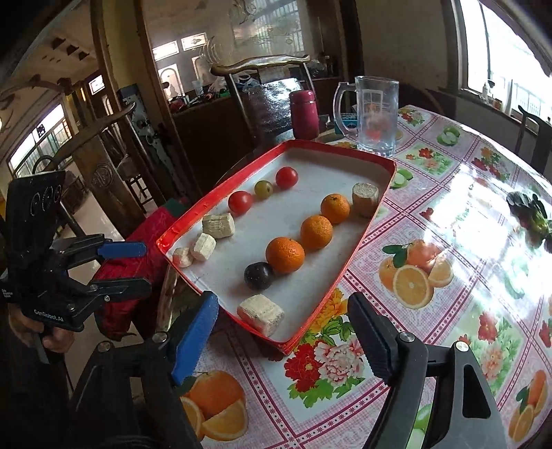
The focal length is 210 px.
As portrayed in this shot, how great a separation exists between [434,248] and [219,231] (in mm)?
258

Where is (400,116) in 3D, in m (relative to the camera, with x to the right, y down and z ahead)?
(0.291, -0.297, 0.399)

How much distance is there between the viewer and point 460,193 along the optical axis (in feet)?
0.82

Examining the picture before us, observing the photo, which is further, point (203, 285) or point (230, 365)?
point (203, 285)

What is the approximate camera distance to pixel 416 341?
64 millimetres

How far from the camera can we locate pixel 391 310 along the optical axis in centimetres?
16.5

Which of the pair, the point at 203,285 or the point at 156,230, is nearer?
the point at 203,285

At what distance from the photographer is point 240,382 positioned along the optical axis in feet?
0.47

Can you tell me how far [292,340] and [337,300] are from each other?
6.5 centimetres

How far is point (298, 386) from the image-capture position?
136 millimetres

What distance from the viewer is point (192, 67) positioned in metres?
3.02

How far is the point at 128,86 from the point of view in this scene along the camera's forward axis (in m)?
0.66

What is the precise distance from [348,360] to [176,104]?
1.35m

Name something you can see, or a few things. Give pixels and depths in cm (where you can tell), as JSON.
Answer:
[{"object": "glass mug", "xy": [374, 114]}, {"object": "plum", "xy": [259, 275], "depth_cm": 19.3}]

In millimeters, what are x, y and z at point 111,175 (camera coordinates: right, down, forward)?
(-577, -213, 531)

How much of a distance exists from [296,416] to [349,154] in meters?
0.36

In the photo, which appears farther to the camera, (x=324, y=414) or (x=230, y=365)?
(x=230, y=365)

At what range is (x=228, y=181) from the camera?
0.31 meters
